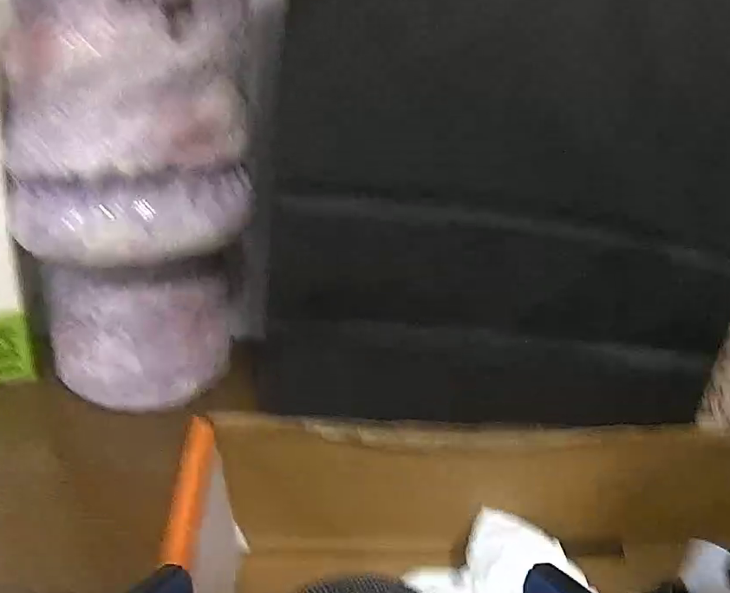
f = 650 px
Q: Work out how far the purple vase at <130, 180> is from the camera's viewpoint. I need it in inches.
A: 11.0 in
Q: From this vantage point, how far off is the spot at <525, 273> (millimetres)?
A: 315 mm
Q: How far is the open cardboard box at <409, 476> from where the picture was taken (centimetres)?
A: 24.6 cm
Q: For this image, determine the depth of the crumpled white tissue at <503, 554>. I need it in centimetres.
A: 24.0 cm
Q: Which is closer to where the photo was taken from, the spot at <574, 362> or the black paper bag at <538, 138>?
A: the black paper bag at <538, 138>
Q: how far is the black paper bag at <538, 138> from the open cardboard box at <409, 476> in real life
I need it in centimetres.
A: 16.3 cm
